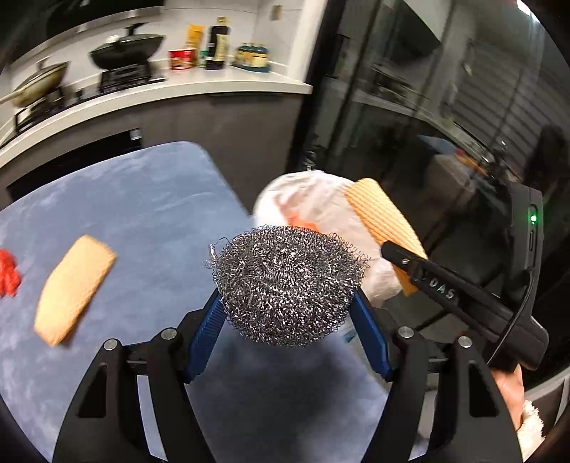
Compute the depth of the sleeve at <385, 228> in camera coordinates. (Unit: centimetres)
20.5
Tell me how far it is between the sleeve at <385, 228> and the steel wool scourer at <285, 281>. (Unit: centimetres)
14.2
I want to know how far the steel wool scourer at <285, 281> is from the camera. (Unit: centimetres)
10.7
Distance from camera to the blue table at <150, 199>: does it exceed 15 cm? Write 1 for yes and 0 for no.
1
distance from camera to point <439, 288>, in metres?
0.107
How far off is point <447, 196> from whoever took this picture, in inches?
20.1
